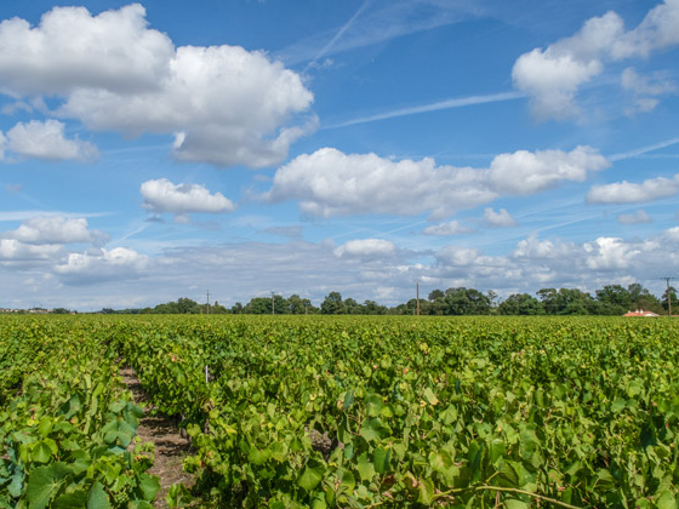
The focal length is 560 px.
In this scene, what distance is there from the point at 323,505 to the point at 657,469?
2.21m

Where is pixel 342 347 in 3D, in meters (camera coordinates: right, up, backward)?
(0.02, -2.05, -12.35)

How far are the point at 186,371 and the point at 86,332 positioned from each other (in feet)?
38.2

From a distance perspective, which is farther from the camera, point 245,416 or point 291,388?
point 291,388

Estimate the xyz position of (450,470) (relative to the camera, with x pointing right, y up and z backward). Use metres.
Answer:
(0.51, -1.02, -2.70)

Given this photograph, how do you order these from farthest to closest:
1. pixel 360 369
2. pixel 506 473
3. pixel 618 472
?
pixel 360 369
pixel 618 472
pixel 506 473

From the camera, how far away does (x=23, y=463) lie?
10.8ft

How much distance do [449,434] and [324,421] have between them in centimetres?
305

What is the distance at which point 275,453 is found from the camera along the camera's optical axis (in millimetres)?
4040

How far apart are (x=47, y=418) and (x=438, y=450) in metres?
2.39

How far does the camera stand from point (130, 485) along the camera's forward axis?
2.90 metres

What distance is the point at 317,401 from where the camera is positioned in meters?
6.17

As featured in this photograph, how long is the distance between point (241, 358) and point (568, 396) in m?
5.64

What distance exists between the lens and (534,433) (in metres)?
3.51

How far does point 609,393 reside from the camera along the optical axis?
7.30 meters

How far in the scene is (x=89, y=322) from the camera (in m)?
26.5

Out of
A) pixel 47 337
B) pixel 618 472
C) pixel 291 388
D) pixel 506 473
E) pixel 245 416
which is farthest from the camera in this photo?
pixel 47 337

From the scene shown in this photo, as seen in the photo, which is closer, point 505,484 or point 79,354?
point 505,484

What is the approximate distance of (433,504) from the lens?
8.72 feet

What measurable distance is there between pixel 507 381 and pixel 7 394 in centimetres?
760

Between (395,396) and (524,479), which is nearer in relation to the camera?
(524,479)

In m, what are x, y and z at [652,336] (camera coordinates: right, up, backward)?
(9.41, -2.50, -18.04)

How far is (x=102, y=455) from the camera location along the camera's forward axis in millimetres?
2897
